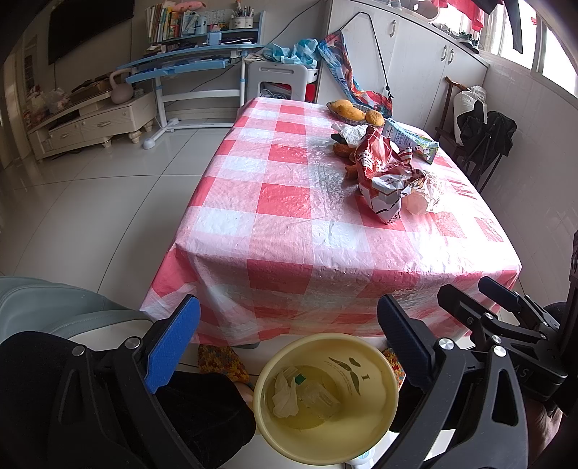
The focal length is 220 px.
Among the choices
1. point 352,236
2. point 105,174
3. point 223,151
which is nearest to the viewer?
point 352,236

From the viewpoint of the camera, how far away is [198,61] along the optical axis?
0.734 m

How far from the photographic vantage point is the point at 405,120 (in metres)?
1.204

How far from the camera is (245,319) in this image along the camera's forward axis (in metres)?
0.295

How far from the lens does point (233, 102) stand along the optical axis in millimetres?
1333

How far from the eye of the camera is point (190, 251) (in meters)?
0.185

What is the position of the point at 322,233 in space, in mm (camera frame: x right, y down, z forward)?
(33, -1, 212)

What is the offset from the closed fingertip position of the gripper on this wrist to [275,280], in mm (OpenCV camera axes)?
(-11, 7, 69)

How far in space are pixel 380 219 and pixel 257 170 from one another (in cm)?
16.3

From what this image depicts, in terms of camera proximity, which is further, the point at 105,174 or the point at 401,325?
the point at 105,174

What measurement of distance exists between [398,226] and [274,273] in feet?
0.500

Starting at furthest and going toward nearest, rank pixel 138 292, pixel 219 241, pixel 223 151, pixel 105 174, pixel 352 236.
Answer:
pixel 105 174 → pixel 138 292 → pixel 223 151 → pixel 352 236 → pixel 219 241

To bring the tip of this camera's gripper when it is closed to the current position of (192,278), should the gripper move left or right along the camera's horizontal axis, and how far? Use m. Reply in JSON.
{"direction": "left", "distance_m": 0.099}

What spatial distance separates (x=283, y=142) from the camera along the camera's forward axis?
336mm

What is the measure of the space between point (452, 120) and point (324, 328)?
160.9cm

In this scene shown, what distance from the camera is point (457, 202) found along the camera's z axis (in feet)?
0.964

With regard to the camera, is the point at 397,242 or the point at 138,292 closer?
the point at 397,242

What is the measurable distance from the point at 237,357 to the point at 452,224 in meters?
0.497

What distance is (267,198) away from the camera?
23.9 centimetres

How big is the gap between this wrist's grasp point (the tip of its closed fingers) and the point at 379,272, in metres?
0.105

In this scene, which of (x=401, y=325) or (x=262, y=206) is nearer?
(x=401, y=325)

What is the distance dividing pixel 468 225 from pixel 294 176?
0.897 feet

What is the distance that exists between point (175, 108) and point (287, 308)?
171.9cm

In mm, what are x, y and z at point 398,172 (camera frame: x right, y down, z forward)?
(131, -74, 233)

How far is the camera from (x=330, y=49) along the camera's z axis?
882 mm

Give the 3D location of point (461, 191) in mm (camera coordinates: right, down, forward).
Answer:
(332, -83, 322)

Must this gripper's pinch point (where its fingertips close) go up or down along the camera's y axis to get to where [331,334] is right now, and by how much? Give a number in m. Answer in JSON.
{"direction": "down", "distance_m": 0.116}
